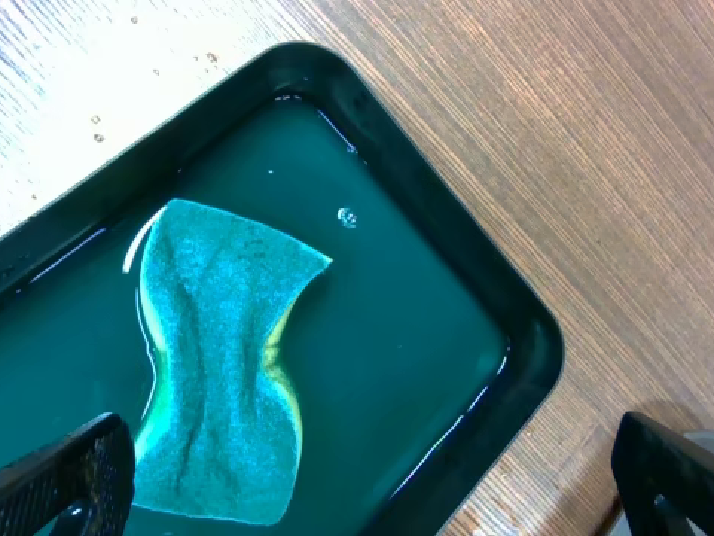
the depth at the spot at (250, 243)? A rough figure will do. Write numbers in words.
nineteen centimetres
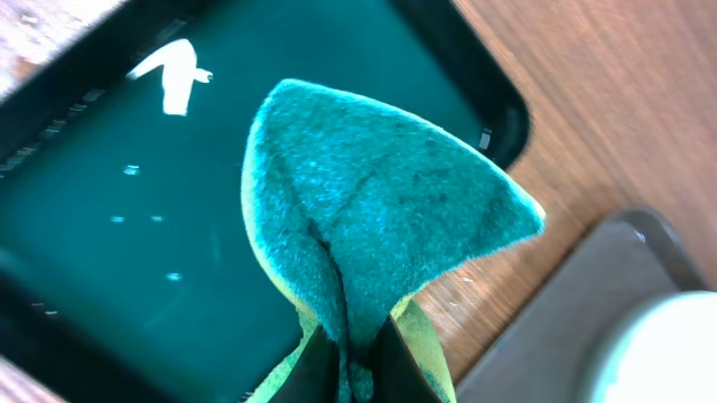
the depth at the spot at (497, 111)? A rough figure will do. Write numbers in words.
twenty-two centimetres
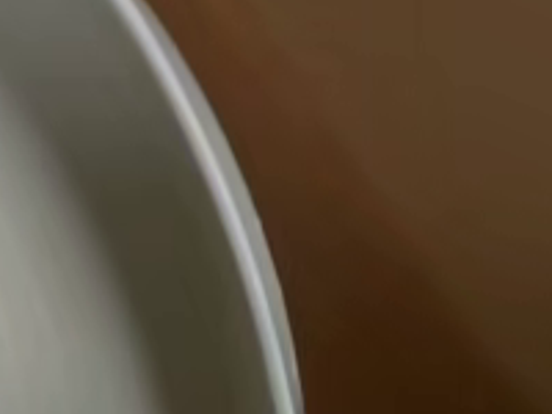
the depth at the spot at (263, 114)? A rough figure will do. Write numbers in words.
fifty-one centimetres
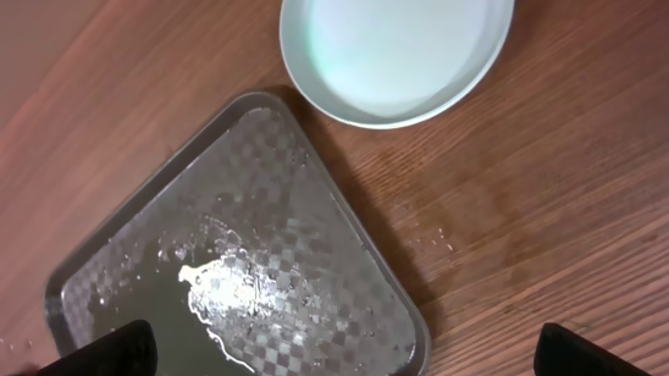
the depth at the spot at (458, 12)? A rough figure will do. Write numbers in words.
thirty-one centimetres
